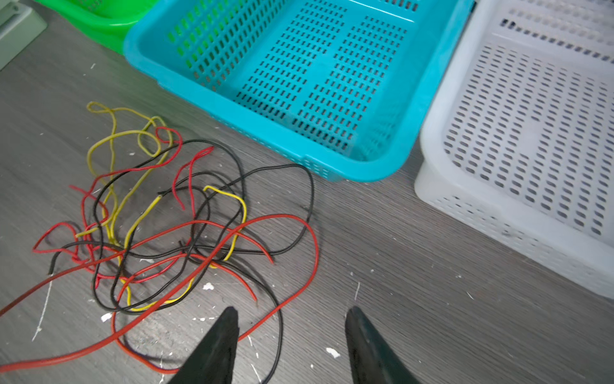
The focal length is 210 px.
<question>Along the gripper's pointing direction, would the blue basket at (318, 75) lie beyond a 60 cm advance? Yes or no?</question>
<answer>No</answer>
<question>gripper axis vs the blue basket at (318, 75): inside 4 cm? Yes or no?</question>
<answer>No</answer>
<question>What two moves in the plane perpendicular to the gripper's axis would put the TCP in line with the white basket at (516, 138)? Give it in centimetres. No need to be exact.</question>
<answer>Right: 26 cm, then up: 3 cm</answer>
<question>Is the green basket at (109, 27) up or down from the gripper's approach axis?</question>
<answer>Up</answer>
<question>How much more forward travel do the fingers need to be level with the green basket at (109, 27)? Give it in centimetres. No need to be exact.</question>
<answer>19 cm</answer>
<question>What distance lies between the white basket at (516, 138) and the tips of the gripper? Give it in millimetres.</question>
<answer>331 mm</answer>
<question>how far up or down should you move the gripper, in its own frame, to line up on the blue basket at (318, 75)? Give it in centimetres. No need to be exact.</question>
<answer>Up: 9 cm</answer>
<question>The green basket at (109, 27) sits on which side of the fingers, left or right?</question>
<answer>Left</answer>
